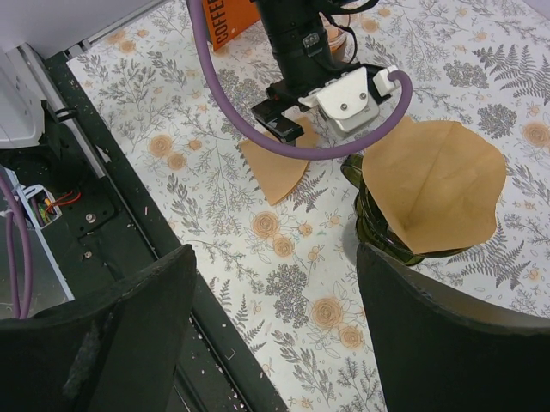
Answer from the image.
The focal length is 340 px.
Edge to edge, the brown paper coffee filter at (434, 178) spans 9.4 centimetres.
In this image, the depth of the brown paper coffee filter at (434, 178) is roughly 26.9 centimetres.
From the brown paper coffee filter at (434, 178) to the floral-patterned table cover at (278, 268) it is 25.5 centimetres.
